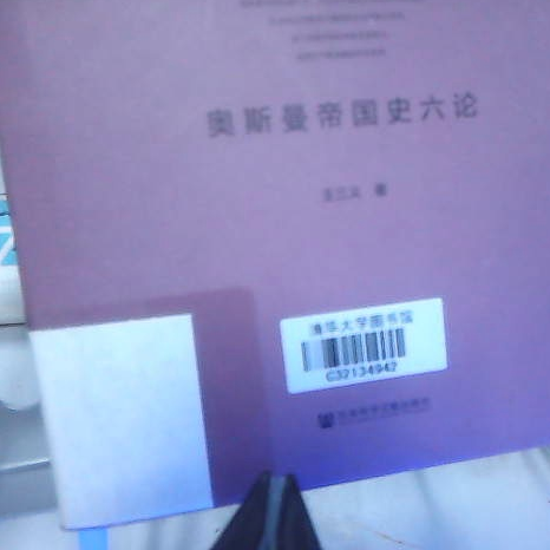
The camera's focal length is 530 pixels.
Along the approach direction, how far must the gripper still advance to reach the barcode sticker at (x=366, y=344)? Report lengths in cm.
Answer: roughly 4 centimetres
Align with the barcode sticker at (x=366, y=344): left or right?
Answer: right
